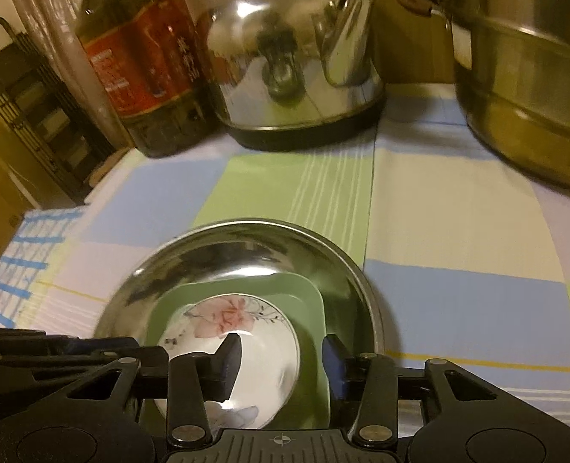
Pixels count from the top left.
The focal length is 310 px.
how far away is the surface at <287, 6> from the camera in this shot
26.7 cm
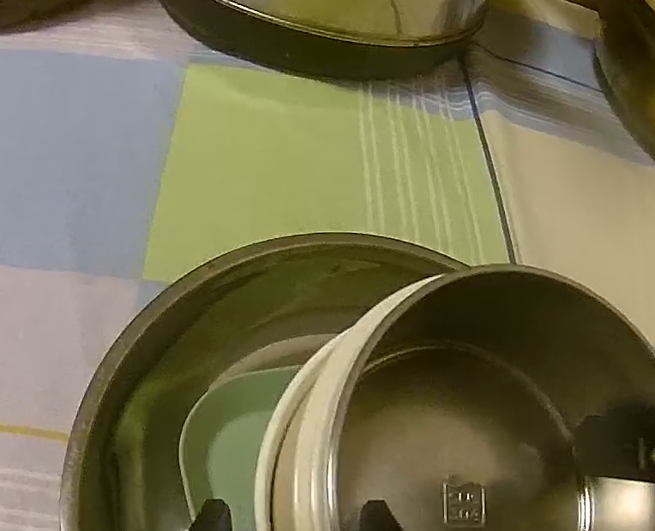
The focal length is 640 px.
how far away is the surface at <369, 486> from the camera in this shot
16.7 cm
